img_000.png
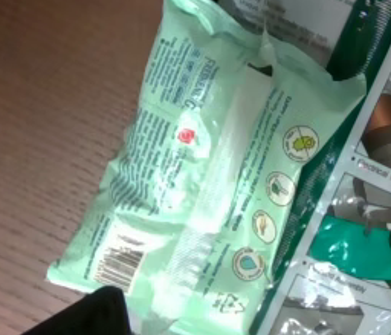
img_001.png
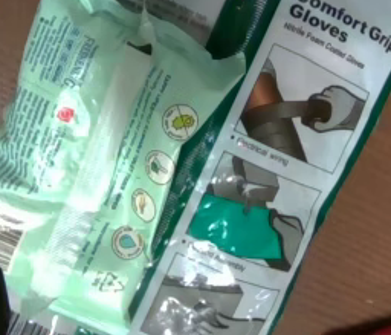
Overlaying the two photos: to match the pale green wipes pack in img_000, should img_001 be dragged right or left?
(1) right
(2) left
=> 1
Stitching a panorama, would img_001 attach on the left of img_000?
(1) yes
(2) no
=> 2
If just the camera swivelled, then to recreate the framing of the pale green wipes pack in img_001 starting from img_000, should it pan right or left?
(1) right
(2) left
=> 1
